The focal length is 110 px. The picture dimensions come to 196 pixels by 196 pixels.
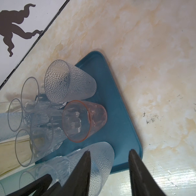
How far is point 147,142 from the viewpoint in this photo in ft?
0.717

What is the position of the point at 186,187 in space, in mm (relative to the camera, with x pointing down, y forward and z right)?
(146, 180, 155)

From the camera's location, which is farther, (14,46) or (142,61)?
(14,46)

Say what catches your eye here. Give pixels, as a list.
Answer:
- pink glass (84, 121)

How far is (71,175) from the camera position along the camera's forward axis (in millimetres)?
73

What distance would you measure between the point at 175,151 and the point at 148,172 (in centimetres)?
17.2

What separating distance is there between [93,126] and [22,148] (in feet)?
0.763

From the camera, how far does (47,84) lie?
0.244 meters

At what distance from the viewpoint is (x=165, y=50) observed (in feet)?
0.668

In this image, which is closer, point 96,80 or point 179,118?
point 179,118

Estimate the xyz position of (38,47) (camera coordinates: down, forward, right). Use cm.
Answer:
(-18.7, 45.9, -23.5)

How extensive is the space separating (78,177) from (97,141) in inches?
8.81

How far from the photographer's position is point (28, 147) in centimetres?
33.5

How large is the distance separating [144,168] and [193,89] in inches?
7.26

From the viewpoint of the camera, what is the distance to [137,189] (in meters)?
0.073

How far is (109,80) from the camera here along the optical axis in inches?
10.70

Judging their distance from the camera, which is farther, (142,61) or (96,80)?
(96,80)

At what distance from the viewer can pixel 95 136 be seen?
0.289 meters
